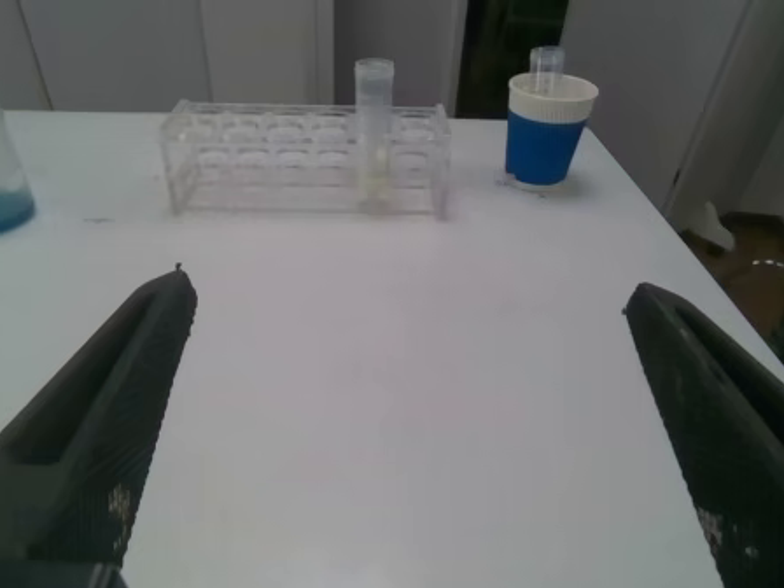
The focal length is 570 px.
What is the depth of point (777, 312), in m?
1.515
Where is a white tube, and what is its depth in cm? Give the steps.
Pixel: (375, 130)
Endpoints: (375, 58), (375, 212)
Size in pixels = 212 - 58 = 154 px
Physical size ~ 12.4 cm
Depth = focal length * physical size / size in pixels = 570 * 12.4 / 154 = 45.9 cm
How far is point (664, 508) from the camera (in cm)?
27.9
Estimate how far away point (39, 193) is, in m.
0.522
